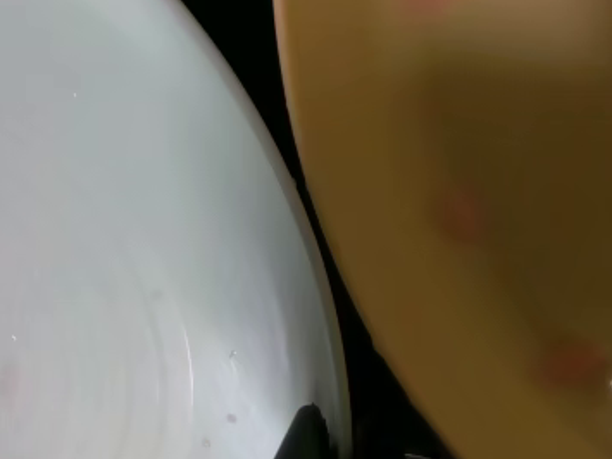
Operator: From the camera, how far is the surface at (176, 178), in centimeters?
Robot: Roughly 10.0 centimeters.
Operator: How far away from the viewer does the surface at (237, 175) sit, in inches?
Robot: Roughly 3.8 inches.
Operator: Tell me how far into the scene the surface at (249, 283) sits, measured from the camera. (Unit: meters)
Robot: Roughly 0.100 meters.
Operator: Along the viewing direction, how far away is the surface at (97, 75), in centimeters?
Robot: Roughly 10.0 centimeters.
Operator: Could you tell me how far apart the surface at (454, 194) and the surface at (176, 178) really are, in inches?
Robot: Roughly 1.9 inches.
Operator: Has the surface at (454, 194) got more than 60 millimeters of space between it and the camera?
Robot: Yes.
